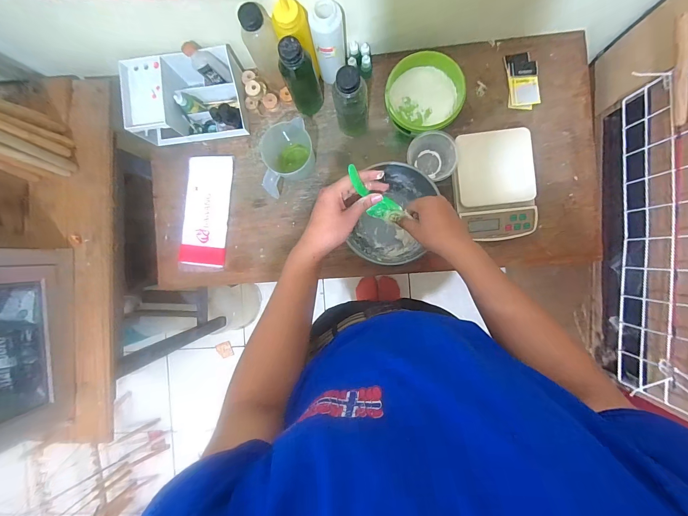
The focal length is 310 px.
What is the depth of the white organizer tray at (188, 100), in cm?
68.4
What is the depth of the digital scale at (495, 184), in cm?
64.8
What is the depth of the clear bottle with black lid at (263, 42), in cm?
62.1
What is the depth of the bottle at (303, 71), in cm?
61.1
